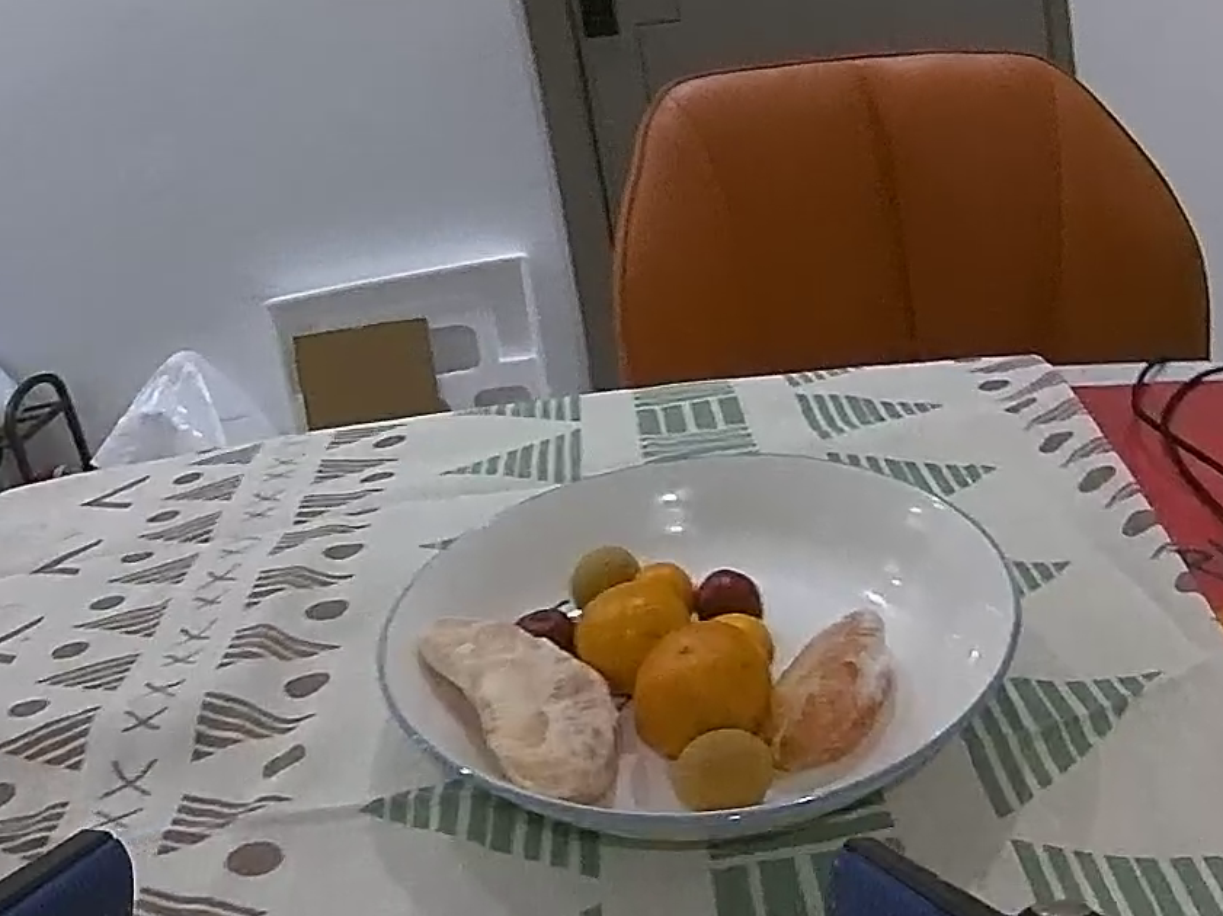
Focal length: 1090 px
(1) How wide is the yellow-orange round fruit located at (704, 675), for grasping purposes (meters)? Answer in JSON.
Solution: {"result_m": 0.041}
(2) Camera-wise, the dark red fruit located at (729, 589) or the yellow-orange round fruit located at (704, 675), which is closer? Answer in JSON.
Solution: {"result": "yellow-orange round fruit"}
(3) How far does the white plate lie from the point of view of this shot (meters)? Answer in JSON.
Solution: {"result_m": 0.391}
